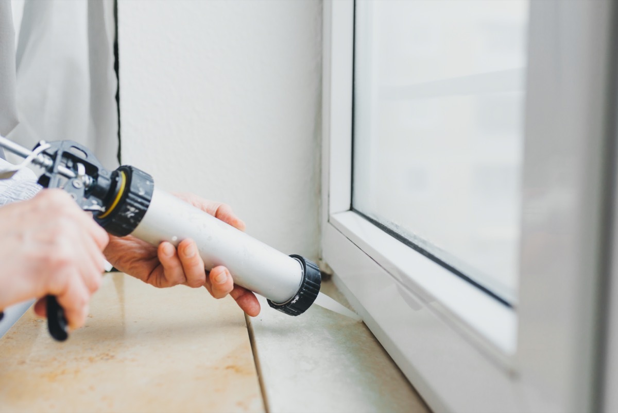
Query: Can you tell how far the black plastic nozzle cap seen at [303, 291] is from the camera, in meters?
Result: That's 0.795 m.
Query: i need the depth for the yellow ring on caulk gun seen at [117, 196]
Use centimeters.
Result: 67.1 cm.
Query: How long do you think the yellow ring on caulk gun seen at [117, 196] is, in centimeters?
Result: Somewhere around 4.7 cm.
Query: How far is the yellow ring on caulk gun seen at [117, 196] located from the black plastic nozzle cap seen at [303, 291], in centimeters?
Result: Approximately 23.6 cm.
